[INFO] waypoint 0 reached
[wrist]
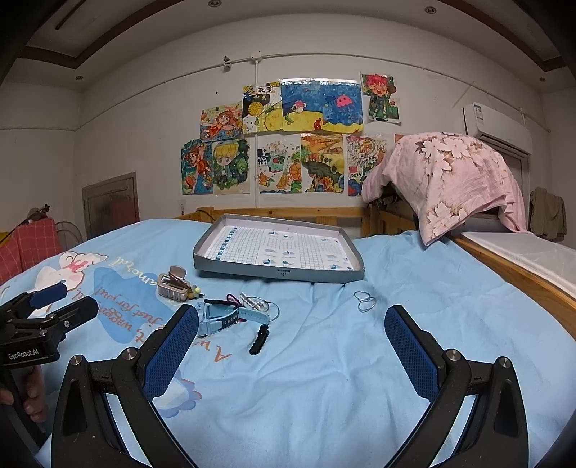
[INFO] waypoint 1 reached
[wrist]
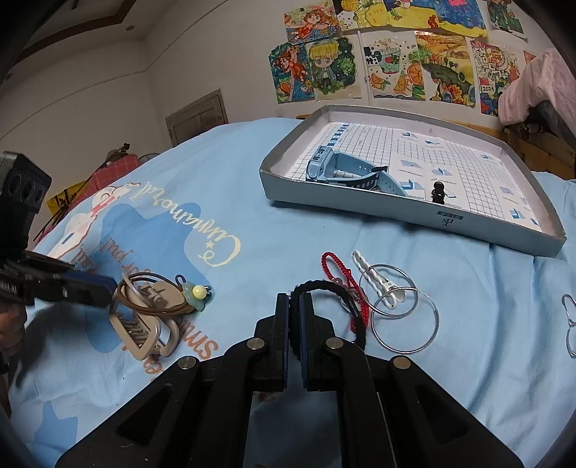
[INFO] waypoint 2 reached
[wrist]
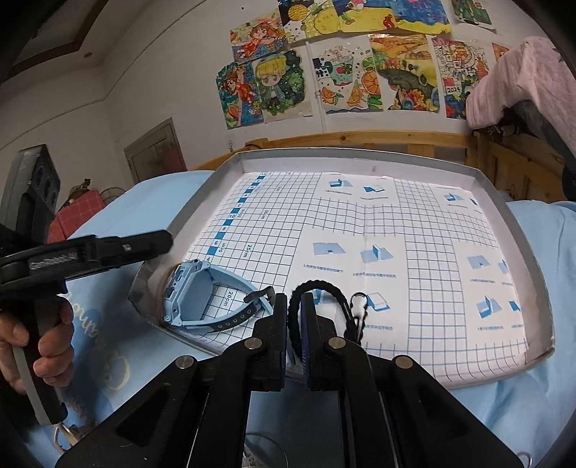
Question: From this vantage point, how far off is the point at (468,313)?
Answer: 124 millimetres.

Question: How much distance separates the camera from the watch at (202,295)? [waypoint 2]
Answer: 152 millimetres.

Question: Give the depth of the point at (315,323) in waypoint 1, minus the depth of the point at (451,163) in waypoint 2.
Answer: -122 millimetres.

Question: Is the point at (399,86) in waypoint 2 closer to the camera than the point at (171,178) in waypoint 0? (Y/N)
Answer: Y.

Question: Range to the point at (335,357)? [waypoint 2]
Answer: 75 millimetres.

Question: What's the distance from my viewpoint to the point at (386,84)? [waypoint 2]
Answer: 677 millimetres.

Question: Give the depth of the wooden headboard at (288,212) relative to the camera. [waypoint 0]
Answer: 1318 millimetres.

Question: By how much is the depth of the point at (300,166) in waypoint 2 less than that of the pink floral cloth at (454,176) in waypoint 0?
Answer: 186 millimetres.

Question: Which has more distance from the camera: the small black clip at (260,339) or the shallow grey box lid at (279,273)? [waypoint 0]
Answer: The shallow grey box lid.

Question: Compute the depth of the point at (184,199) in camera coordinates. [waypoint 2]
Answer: 274 millimetres.

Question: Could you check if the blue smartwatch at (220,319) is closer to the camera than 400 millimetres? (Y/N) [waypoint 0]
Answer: Y.

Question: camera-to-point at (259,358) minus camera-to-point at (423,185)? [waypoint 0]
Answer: -307 millimetres.

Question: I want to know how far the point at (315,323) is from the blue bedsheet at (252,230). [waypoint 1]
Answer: 142 millimetres.

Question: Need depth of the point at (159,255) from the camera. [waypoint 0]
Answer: 439 millimetres.

